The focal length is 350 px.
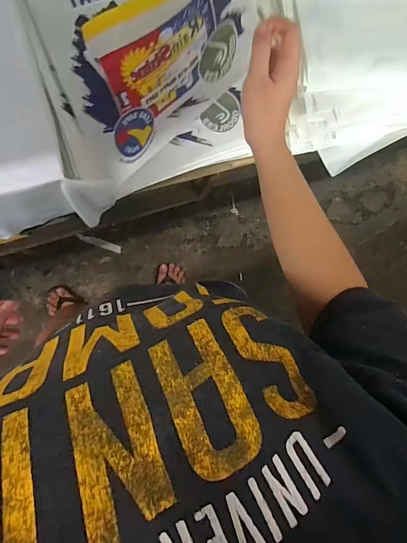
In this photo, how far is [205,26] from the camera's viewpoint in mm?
455

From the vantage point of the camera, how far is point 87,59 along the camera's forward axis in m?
0.541

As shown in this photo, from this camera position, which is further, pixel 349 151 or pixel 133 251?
pixel 133 251

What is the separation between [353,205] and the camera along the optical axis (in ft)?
4.781

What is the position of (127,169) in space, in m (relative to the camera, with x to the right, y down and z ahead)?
(-0.111, -0.154, 0.533)

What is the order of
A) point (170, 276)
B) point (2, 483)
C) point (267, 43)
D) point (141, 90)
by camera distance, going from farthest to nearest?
point (170, 276) → point (141, 90) → point (267, 43) → point (2, 483)

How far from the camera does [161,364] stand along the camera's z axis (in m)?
0.244

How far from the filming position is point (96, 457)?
0.688 ft

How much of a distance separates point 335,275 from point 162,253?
1058 mm

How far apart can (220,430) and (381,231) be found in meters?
1.530

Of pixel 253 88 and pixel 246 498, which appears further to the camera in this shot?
pixel 253 88

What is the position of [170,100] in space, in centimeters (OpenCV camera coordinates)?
(-4.5, -24.1, 48.8)

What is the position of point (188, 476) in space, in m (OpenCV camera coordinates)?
(-0.007, 0.101, 0.187)

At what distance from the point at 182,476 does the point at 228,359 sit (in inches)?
2.84

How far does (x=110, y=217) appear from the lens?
1.320 meters

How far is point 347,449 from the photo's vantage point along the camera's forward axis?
7.34 inches

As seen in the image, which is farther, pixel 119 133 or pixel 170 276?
pixel 170 276

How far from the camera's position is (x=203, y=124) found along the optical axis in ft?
1.876

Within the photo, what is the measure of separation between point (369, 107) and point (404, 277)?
3.615 feet

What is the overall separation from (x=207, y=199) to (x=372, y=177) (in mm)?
773

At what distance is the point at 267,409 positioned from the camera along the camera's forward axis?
8.20 inches

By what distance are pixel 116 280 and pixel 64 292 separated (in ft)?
0.587

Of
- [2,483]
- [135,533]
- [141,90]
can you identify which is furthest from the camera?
[141,90]
